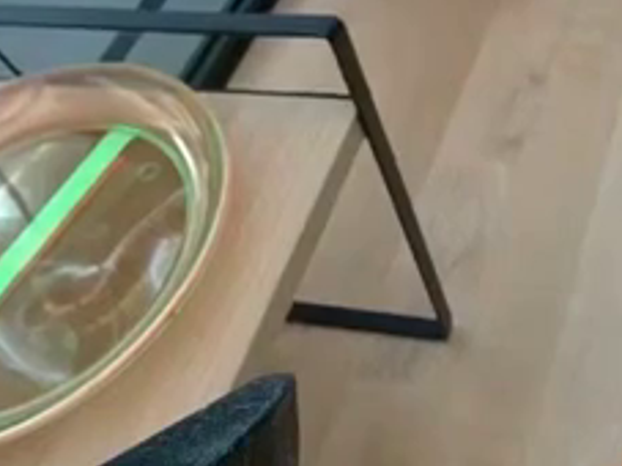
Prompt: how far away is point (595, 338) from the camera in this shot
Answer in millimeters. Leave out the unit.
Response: 395

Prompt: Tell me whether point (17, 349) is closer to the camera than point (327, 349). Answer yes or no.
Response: yes

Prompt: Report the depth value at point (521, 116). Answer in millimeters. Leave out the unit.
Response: 496

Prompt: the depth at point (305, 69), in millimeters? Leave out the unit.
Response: 585

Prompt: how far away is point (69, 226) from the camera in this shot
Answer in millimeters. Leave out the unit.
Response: 321

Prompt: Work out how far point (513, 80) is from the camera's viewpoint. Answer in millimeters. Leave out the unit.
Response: 516

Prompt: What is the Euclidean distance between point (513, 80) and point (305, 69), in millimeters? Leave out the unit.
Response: 140

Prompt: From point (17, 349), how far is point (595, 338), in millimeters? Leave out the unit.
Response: 243

